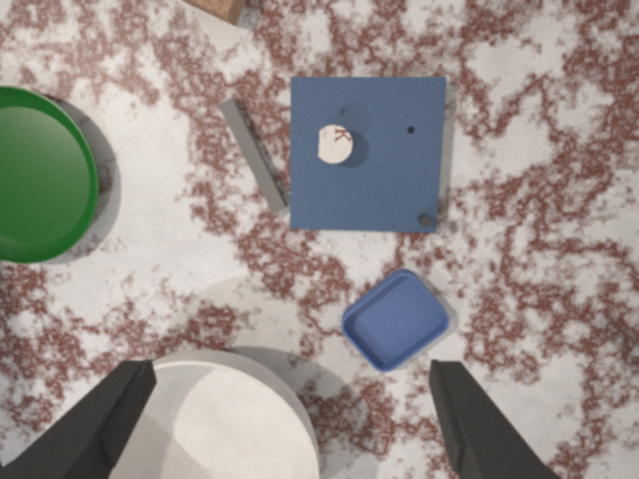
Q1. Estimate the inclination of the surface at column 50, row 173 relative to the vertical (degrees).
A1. 90 degrees

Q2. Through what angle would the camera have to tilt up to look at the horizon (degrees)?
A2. 78 degrees

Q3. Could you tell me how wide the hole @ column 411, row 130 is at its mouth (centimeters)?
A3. 0.6 centimeters

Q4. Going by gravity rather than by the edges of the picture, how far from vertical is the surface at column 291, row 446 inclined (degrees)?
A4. 52 degrees

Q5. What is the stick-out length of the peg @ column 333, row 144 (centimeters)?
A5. 1.9 centimeters

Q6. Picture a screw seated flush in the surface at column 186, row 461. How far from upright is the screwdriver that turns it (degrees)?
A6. 33 degrees

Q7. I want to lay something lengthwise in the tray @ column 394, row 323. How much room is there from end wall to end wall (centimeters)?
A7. 7.9 centimeters

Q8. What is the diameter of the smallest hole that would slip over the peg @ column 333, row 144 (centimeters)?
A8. 3.0 centimeters

